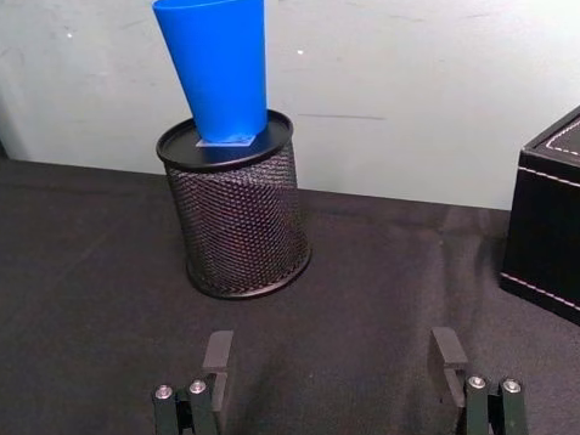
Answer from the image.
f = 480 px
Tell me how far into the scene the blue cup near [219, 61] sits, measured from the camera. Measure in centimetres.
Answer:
25.5 centimetres
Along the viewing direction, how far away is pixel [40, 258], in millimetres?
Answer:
378 millimetres
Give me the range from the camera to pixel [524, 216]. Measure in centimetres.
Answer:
25.4 centimetres
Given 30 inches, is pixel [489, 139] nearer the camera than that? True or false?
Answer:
True
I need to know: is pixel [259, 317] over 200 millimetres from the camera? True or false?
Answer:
True
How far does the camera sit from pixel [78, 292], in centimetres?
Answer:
33.9 centimetres
